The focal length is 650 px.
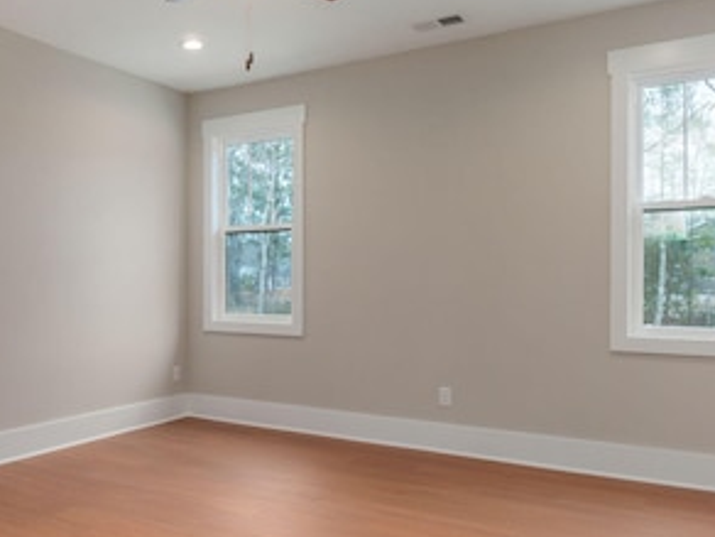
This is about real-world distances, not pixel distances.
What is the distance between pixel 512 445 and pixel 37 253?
346cm

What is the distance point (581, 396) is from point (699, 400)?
61cm

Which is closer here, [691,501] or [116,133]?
[691,501]

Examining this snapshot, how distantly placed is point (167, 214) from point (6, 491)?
273 centimetres

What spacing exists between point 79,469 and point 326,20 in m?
3.25

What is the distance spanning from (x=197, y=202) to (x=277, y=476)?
271 cm

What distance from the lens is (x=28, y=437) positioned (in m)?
4.07

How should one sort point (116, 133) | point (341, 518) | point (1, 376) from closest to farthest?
point (341, 518), point (1, 376), point (116, 133)

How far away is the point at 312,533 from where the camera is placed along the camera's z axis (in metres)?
3.02

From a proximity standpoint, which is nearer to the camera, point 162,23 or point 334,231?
point 162,23

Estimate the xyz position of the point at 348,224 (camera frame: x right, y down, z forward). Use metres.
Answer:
(-0.11, -0.33, 5.07)

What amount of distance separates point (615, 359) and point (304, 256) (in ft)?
7.51

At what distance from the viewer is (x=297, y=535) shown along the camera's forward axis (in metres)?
2.98

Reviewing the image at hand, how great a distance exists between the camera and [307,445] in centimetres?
472

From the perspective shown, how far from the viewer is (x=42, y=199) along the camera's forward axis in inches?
168

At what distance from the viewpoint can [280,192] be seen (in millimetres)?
5419

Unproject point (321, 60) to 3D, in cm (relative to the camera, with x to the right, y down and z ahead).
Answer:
(-31, -156, 502)

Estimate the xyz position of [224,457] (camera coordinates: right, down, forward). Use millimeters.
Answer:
(-923, 1275, 4254)

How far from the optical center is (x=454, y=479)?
402 centimetres

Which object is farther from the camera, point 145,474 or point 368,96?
point 368,96

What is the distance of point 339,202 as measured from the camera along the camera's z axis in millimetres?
5113

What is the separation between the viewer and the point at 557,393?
4404 mm

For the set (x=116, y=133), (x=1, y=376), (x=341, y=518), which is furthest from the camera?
(x=116, y=133)
